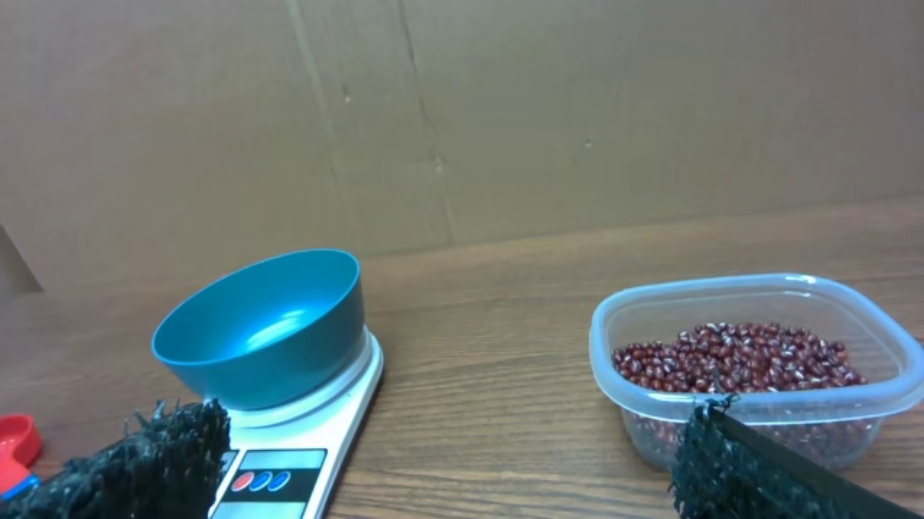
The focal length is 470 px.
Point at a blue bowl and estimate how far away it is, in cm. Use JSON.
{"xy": [249, 333], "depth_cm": 44.1}
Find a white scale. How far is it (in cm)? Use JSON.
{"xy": [293, 438], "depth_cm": 34.1}
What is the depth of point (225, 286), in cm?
43.5
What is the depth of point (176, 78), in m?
0.634
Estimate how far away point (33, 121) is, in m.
0.710
